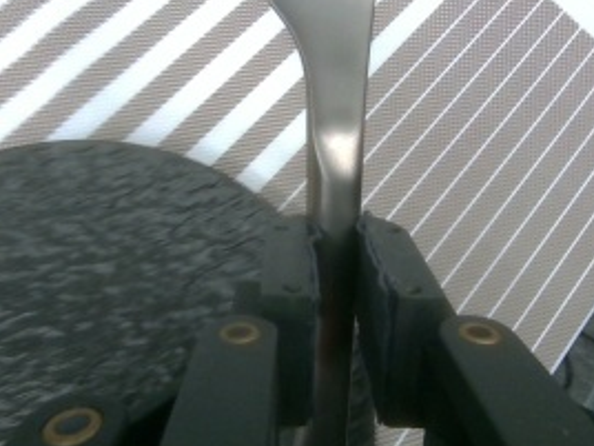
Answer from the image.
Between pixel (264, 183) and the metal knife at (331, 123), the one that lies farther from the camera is pixel (264, 183).
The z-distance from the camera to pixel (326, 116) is 90 mm.
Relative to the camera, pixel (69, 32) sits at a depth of 208 mm.
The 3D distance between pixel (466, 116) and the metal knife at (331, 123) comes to 166 mm.
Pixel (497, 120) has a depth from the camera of 236 mm.
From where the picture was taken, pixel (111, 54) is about 210 mm away.
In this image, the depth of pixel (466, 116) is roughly 234 mm.
